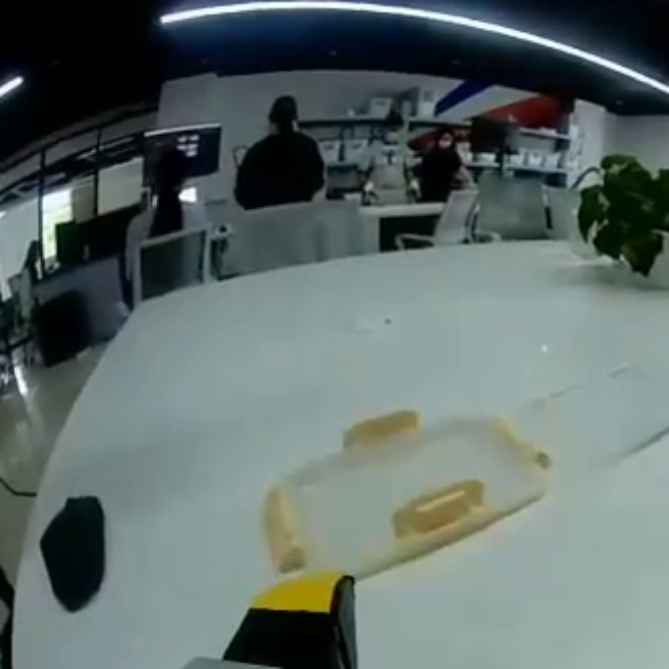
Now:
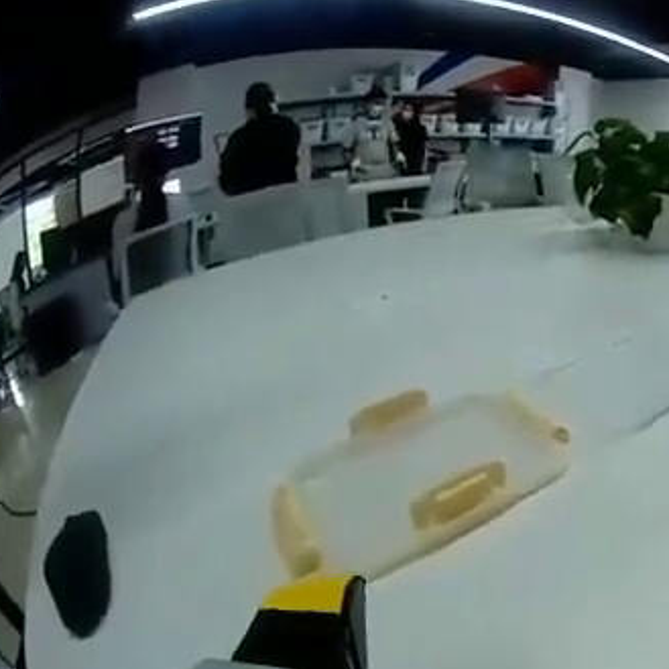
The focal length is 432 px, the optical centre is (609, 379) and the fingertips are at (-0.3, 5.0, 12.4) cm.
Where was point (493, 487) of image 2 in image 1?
[470, 504]
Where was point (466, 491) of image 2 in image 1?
[445, 505]
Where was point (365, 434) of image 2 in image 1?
[357, 447]
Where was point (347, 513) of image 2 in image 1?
[336, 518]
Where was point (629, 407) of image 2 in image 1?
[614, 436]
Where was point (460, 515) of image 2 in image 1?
[440, 527]
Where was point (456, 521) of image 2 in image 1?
[436, 532]
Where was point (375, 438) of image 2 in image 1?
[366, 451]
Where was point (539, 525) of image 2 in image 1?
[515, 542]
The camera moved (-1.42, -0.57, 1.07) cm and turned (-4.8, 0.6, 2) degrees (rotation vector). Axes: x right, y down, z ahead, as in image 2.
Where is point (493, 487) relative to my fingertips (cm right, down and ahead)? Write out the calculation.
Same point in image 1: (470, 504)
Lens distortion: too large to triangulate
Depth ≈ 23.2 cm
Right of the camera ≈ -6.6 cm
Down from the camera ≈ 6.1 cm
From the fingertips = (right, down, depth) − fingertips = (-6.6, 6.1, 23.2) − (-0.3, 5.0, 12.4) = (-6.3, 1.1, 10.8) cm
If I closed now, would that point be between the fingertips? no
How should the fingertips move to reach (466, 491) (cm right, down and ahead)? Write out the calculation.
Same point in image 1: (445, 505)
Lens distortion: too large to triangulate
Depth ≈ 21.8 cm
Right of the camera ≈ -7.7 cm
Down from the camera ≈ 6.0 cm
From the fingertips = (right, down, depth) − fingertips = (-7.7, 6.0, 21.8) − (-0.3, 5.0, 12.4) = (-7.4, 1.0, 9.4) cm
If I closed now, would that point be between the fingertips? no
